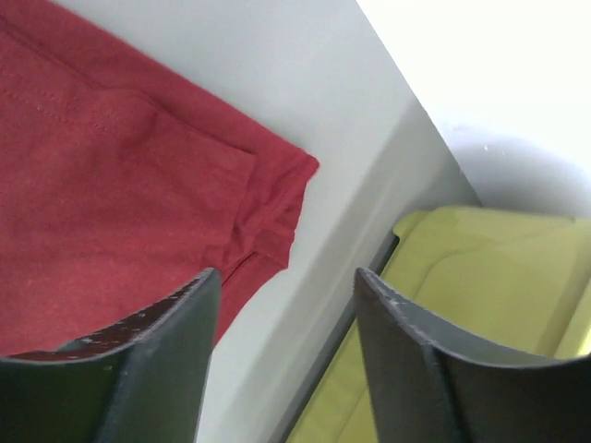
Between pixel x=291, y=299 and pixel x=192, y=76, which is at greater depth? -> Pixel x=291, y=299.
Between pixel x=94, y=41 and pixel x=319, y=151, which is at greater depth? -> Pixel x=319, y=151.
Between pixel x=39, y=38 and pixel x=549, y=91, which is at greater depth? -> Pixel x=549, y=91.
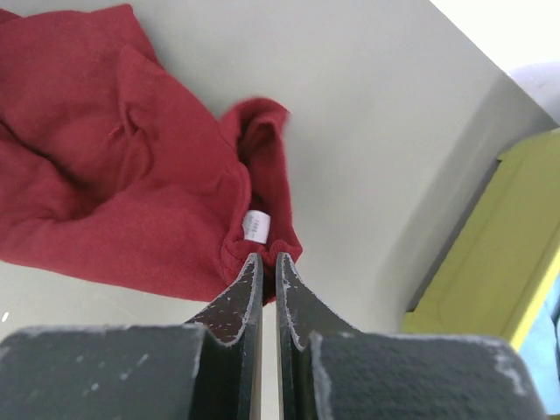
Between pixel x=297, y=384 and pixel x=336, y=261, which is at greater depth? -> Pixel x=336, y=261.
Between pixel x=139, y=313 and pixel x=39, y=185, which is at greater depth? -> Pixel x=139, y=313.
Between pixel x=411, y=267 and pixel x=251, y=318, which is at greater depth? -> Pixel x=411, y=267.
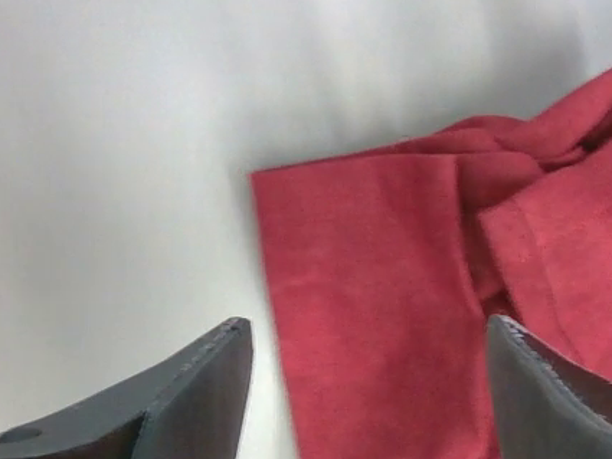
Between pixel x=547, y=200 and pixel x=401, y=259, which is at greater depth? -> Pixel x=401, y=259.
